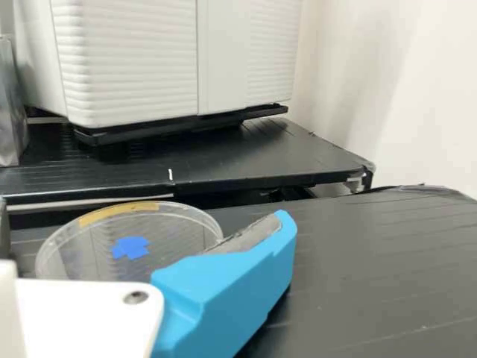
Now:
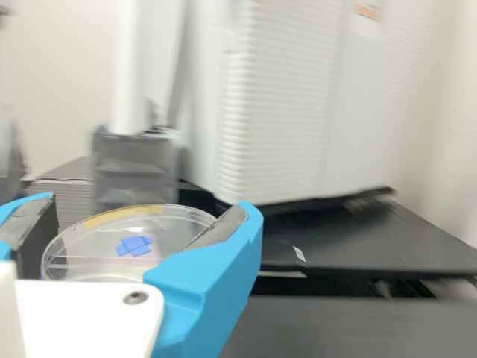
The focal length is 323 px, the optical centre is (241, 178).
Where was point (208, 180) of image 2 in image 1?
[59, 100]
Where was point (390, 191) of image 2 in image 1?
[283, 108]
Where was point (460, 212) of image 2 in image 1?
[344, 121]
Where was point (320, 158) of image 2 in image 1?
[197, 69]
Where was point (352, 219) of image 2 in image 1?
[242, 139]
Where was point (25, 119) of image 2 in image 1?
out of view
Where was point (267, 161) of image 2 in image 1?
[125, 71]
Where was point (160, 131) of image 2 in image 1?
out of view
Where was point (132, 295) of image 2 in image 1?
on the gripper
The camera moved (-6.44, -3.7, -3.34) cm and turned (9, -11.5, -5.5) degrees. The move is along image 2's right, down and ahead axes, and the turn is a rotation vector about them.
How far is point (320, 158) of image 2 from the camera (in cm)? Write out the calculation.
In image 1: (197, 69)
Lens distortion: small
Corrected for the turn = (197, 69) rotated by (-9, 11.5, 5.5) degrees = (270, 123)
Parallax in x = 270 - 320 = -50 px
Pixels from centre = 270 - 241 = 29 px
Depth = (focal length · move right - pixels from centre · move ahead) / parallax = (323 · (-6.44) - 29 · (-3.34)) / (-50) = (-2080.12 - (-96.86)) / (-50) = -1983.26 / (-50) = 39.7 cm
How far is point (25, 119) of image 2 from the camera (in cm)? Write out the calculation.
In image 1: out of view, so can't triangulate
Depth by eye ≈ 87.6 cm
